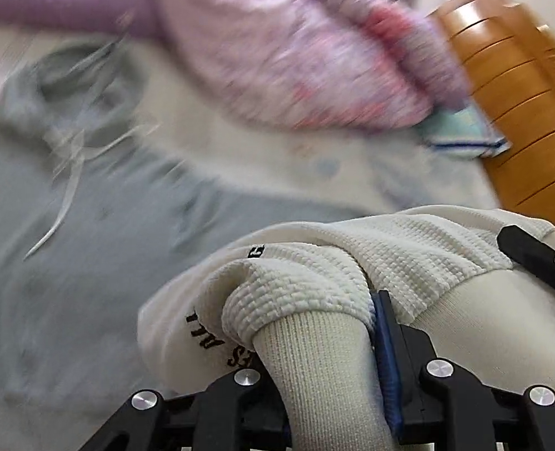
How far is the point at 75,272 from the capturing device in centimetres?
37.7

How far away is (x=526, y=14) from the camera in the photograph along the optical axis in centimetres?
100.4

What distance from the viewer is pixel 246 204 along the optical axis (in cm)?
56.8

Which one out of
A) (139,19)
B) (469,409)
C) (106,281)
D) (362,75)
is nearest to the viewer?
(469,409)

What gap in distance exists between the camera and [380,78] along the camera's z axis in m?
0.751

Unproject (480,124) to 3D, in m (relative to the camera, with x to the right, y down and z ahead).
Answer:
(0.757, -0.392, 1.082)

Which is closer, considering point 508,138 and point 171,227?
point 171,227

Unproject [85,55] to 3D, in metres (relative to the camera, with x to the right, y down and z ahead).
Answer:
(-0.367, -0.300, 0.494)

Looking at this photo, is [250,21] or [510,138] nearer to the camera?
[250,21]

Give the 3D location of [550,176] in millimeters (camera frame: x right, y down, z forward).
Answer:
(947, -175, 902)

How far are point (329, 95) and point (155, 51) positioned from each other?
392mm

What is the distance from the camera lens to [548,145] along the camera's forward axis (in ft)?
3.011

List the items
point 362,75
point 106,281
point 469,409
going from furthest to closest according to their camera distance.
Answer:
point 362,75
point 106,281
point 469,409

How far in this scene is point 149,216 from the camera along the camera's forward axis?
1.531ft

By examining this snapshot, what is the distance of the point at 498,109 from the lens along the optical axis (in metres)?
1.103

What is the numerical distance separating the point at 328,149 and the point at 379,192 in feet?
0.514

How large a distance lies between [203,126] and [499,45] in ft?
4.509

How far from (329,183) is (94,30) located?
0.611m

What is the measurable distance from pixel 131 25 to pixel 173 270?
52.0 cm

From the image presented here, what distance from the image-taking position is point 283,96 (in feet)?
2.179

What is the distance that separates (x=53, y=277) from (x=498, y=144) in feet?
4.517

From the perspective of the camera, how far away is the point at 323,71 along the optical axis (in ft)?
2.264

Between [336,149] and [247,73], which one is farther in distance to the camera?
[336,149]
